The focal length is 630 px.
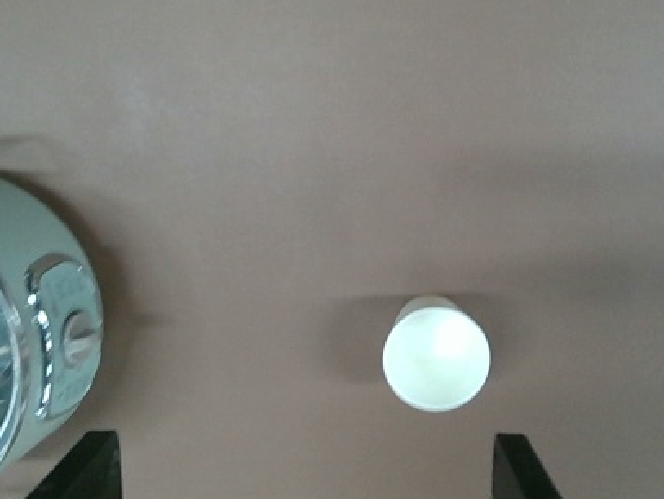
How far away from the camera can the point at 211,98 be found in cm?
52.2

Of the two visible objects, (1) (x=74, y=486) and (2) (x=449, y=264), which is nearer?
(1) (x=74, y=486)

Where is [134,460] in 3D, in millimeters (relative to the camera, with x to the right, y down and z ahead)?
(-179, 191, 581)

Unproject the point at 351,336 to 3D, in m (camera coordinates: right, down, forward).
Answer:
(0.017, 0.074, 0.546)

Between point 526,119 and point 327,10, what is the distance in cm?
18.3

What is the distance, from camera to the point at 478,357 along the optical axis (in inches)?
18.16

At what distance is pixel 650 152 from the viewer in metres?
0.501

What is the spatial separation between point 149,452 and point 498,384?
1.039ft

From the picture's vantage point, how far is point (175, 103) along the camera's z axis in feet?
1.722

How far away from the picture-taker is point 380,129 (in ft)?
1.691

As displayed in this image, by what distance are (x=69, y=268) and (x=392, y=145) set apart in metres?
0.272

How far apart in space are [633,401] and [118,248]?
461 mm

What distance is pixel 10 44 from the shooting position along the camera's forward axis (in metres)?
0.527

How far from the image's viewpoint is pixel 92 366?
0.509 metres

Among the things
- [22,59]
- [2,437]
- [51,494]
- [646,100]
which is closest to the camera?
[51,494]

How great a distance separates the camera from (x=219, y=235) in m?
0.541

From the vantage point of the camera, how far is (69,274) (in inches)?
19.17

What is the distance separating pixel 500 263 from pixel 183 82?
0.994 feet

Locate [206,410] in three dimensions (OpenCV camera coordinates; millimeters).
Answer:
(-111, 142, 567)

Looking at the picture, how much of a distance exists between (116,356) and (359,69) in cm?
32.6

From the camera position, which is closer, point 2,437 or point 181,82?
point 2,437

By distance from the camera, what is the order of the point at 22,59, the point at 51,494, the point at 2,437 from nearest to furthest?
1. the point at 51,494
2. the point at 2,437
3. the point at 22,59
